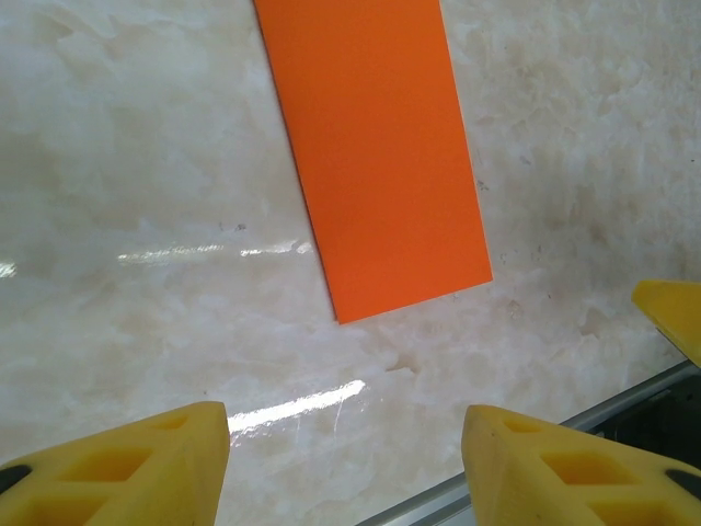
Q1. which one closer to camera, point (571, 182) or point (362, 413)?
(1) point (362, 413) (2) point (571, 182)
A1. 1

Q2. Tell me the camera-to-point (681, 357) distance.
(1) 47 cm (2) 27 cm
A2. 1

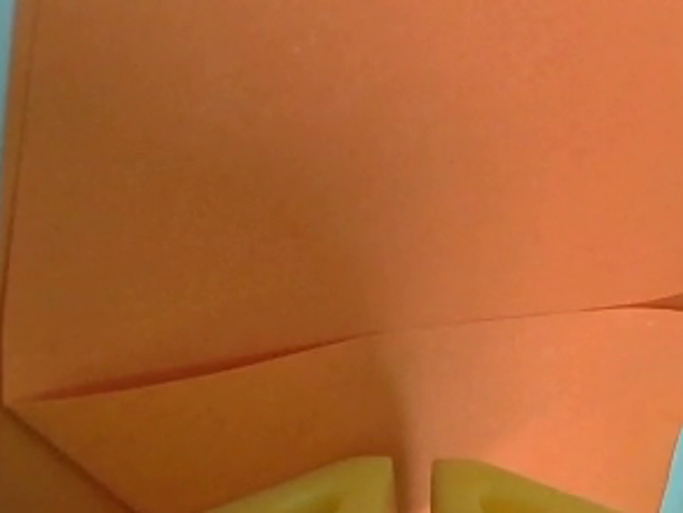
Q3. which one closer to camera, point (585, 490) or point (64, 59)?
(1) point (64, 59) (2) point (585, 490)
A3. 1

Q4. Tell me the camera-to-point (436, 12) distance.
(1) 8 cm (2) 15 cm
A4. 1

